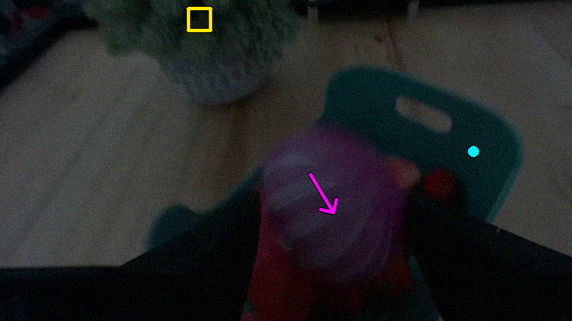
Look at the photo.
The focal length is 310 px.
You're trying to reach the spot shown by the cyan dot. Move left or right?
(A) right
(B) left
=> (A)
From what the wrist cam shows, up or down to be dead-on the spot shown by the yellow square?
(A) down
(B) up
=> (B)
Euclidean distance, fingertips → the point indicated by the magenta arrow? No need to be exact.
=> 15 millimetres
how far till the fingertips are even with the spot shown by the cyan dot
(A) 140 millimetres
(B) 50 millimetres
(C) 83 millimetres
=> (B)
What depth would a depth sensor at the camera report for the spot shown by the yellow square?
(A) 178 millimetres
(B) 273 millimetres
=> (A)
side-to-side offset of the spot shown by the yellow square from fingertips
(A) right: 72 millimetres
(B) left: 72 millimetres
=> (B)
